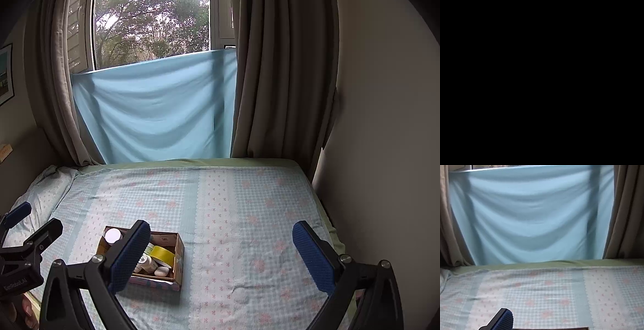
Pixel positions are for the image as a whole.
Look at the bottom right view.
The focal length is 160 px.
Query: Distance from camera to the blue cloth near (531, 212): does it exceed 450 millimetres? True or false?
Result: True
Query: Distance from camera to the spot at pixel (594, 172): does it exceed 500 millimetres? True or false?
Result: True
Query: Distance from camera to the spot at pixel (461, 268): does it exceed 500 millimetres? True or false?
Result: True
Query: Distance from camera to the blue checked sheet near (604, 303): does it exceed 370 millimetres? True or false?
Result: True
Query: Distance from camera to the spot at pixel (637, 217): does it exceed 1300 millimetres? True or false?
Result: False
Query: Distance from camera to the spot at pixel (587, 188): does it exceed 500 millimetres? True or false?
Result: True
